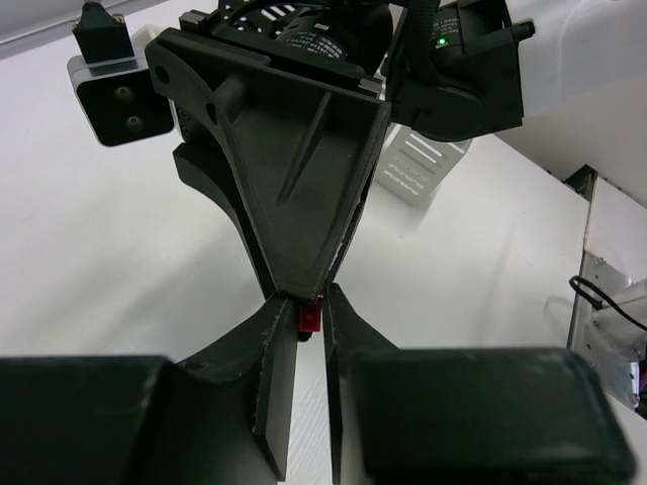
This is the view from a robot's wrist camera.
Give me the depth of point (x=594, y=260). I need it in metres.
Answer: About 0.57 metres from the camera.
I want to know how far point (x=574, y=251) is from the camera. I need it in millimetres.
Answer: 573 millimetres.
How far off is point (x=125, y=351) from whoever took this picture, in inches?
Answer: It's about 12 inches away.
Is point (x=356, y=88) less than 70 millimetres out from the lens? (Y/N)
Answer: N
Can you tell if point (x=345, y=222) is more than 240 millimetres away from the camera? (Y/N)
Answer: N
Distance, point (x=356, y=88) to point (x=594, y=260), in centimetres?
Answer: I'd say 56 centimetres.
